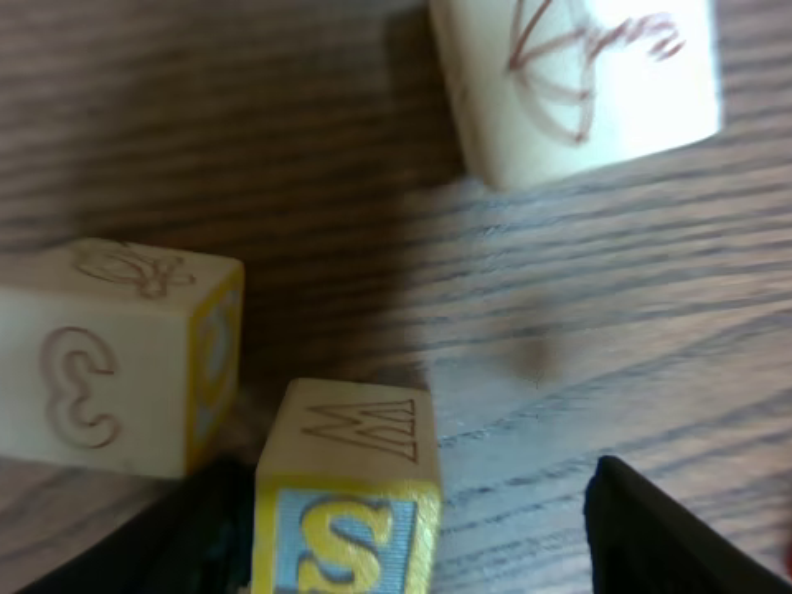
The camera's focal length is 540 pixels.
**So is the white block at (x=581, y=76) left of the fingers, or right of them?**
I'd say right.

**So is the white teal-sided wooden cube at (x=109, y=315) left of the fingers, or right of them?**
I'd say left.

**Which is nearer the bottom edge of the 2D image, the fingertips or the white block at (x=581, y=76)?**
The fingertips are nearer the bottom of the 2D image than the white block at (x=581, y=76).

